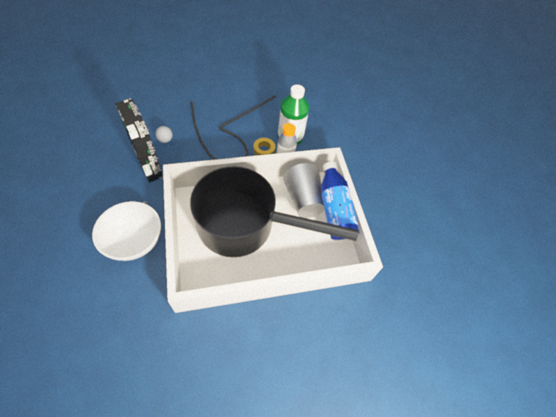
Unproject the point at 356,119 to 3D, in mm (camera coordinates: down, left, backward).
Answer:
(-247, -220, -988)

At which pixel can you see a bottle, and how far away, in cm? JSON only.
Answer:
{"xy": [337, 199], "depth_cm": 72.0}

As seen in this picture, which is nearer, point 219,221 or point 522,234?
point 219,221

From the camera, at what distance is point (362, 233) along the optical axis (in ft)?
2.383

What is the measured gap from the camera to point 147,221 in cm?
75.9

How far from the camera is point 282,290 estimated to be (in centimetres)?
69.0

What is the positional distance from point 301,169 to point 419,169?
344mm

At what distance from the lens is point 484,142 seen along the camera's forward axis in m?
0.983

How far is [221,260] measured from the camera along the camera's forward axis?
738 millimetres

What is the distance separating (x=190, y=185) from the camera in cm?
82.3

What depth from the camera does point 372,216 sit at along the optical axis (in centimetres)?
82.8

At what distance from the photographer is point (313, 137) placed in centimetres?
94.2

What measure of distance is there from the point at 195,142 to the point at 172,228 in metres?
0.292

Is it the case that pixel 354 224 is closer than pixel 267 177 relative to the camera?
Yes

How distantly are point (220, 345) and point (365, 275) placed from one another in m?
0.308

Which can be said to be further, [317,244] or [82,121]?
[82,121]

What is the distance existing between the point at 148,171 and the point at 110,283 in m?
0.252

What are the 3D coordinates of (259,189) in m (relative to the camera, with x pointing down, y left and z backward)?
(-0.042, 0.041, -0.782)
